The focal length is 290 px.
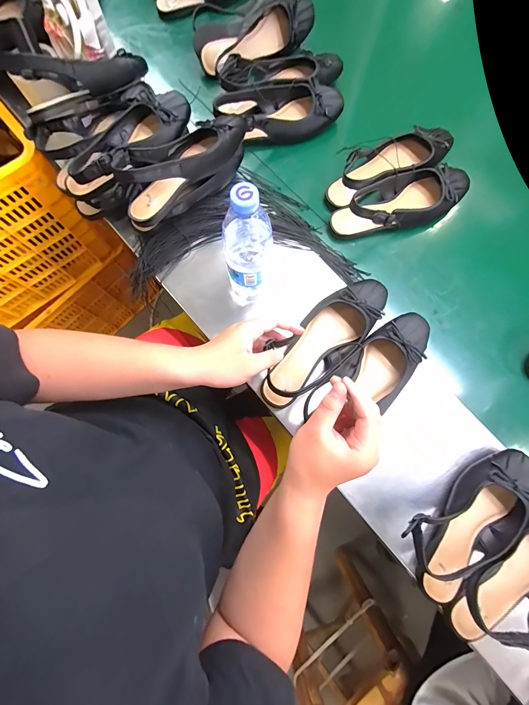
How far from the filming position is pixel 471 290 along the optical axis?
534 mm

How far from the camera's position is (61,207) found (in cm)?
70.6

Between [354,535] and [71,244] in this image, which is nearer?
[71,244]

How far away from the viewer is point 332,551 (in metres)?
1.20

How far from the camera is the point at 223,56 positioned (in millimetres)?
572

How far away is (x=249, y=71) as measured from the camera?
0.57m

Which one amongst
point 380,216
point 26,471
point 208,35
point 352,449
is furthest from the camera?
point 208,35

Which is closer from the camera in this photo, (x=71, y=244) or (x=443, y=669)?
(x=443, y=669)

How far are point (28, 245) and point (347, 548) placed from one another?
1.53 meters

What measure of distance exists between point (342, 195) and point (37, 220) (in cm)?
70.3

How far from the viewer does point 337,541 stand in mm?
1189

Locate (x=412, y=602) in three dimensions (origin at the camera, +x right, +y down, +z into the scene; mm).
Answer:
(579, 978, 1128)

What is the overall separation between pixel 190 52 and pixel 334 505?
1525mm

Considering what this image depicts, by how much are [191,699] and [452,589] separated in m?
0.38

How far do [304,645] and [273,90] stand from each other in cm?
140.5

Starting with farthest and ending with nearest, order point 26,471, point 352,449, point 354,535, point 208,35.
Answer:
point 354,535, point 208,35, point 352,449, point 26,471

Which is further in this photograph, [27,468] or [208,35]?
[208,35]

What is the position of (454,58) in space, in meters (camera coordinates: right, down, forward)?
(0.653, -1.013, 0.994)

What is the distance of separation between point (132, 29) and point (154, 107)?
1.363 ft

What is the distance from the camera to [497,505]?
42.1cm

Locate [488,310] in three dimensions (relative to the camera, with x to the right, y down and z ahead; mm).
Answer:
(408, -76, 526)

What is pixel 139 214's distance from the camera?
1.484 ft

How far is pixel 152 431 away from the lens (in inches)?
15.56
